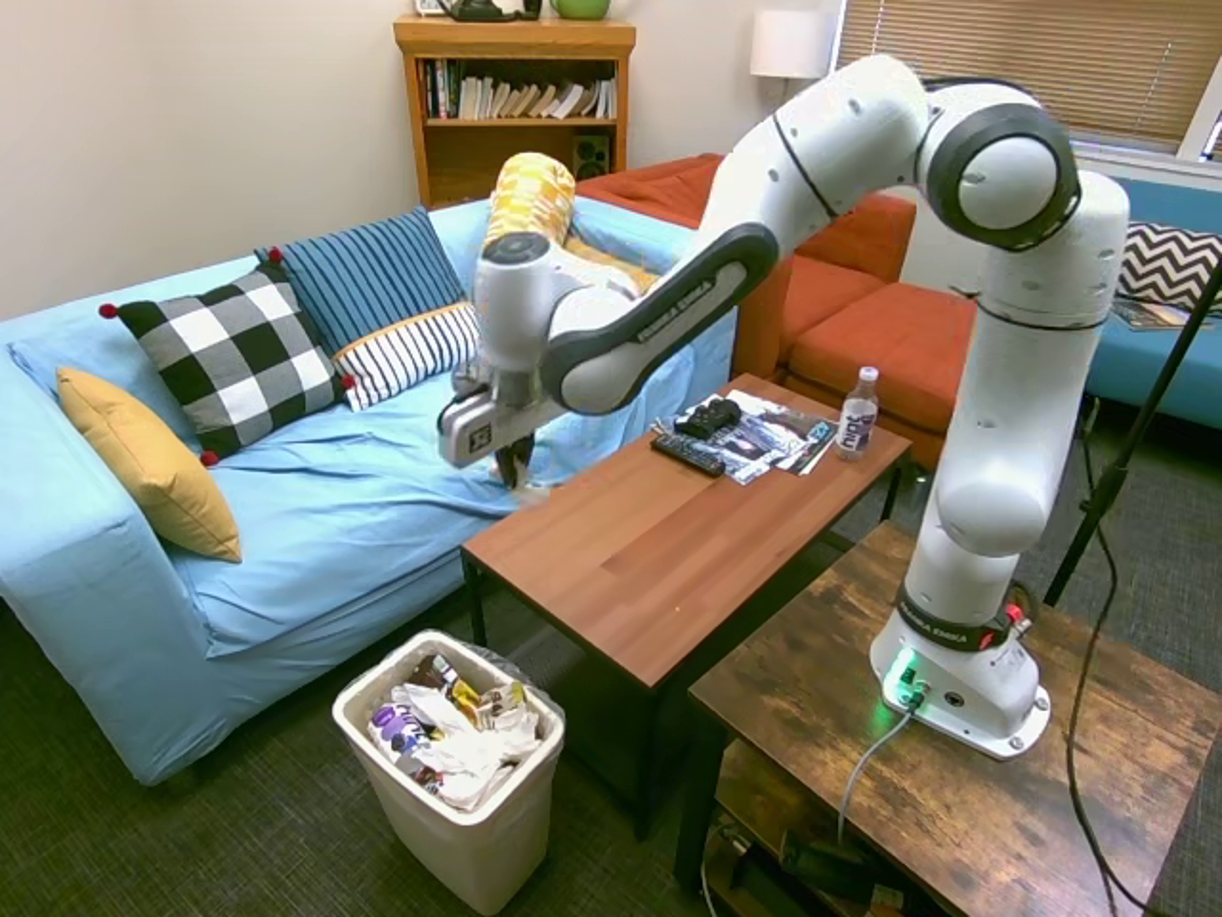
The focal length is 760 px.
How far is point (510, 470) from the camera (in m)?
0.964
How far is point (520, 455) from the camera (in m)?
0.960
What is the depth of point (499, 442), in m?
0.900
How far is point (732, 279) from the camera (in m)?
0.679
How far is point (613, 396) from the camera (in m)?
0.734
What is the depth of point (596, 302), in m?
0.757
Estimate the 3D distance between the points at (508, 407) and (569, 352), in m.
0.181
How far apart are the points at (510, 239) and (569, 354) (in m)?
0.151
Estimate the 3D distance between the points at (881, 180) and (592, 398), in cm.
32.5
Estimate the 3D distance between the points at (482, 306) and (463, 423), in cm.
13.3
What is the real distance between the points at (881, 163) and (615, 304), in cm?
27.2
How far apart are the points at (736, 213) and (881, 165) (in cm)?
12.8
